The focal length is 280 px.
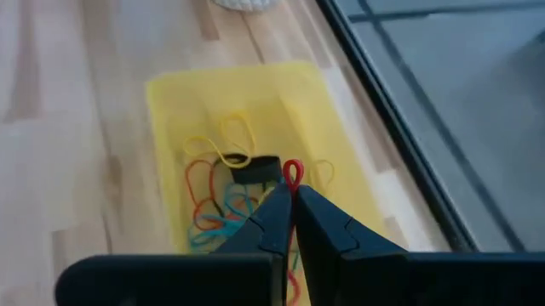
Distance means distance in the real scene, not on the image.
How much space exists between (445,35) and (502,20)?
2.199 feet

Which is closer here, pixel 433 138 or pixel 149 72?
pixel 149 72

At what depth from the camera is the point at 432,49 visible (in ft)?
6.240

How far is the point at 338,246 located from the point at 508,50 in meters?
2.779

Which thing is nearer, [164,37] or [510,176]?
[164,37]

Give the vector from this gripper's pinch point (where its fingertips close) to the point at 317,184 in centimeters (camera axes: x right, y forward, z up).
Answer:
(4.4, 22.2, -2.0)

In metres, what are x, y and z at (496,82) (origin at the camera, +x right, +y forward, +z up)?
(1.549, 1.892, 0.476)

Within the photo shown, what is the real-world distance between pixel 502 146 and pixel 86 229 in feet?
6.971

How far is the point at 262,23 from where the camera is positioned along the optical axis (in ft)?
1.390

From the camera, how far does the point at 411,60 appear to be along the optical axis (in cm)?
181.8

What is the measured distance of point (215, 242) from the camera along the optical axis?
0.276 m

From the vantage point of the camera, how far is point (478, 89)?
72.02 inches

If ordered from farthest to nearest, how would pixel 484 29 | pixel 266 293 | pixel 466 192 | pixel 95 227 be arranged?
pixel 484 29, pixel 466 192, pixel 95 227, pixel 266 293

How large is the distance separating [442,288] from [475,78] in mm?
2343

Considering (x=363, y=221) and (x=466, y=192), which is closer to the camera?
(x=363, y=221)

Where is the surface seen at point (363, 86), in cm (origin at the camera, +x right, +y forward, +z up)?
(13.6, 41.2, 9.8)

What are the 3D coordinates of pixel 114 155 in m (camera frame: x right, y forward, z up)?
(-0.169, 0.297, -0.003)

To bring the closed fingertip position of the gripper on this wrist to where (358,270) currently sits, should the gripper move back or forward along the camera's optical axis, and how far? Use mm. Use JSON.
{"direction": "back", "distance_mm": 57}

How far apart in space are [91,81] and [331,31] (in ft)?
1.152

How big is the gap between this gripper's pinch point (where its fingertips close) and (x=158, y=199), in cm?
22.3

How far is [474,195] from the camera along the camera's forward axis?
1.497 m

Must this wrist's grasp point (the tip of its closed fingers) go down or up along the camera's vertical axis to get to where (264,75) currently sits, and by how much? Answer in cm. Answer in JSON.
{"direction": "up", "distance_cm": 10.7}

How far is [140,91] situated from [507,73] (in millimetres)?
2499

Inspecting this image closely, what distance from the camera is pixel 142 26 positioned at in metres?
0.374

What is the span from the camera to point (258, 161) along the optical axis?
0.297 m

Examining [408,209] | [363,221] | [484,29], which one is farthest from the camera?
[484,29]

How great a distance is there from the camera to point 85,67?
0.332 m
